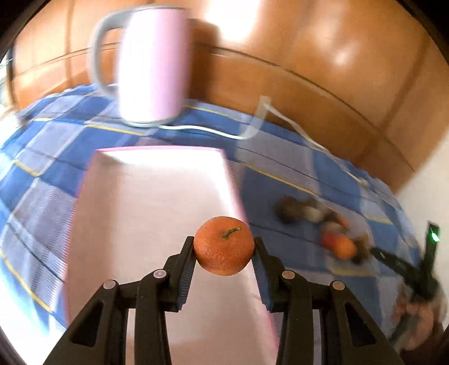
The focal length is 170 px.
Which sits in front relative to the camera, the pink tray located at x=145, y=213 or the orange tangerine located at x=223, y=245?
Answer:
The orange tangerine.
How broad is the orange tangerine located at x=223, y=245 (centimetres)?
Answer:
3.7 cm.
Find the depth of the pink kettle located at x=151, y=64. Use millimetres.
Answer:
199 mm.
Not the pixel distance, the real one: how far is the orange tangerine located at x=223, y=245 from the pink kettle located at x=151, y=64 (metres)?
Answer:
0.284 m.
